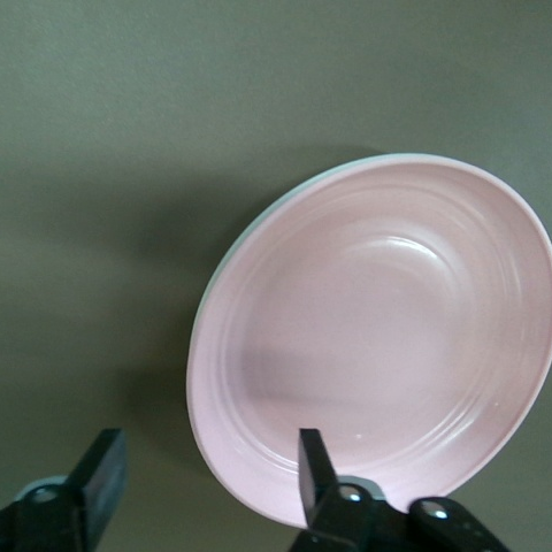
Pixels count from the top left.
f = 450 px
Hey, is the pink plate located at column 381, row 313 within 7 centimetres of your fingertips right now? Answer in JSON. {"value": false}
